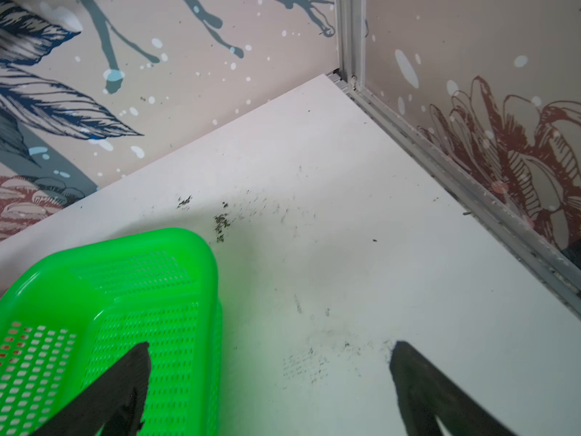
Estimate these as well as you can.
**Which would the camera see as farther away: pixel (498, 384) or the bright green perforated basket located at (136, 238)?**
the bright green perforated basket located at (136, 238)

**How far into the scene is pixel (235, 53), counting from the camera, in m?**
0.426 metres

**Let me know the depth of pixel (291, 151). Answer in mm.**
408 millimetres

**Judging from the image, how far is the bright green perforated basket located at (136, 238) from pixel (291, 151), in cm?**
26.0 centimetres

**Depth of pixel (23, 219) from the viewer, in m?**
0.465 metres

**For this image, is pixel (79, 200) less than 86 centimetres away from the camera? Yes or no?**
yes

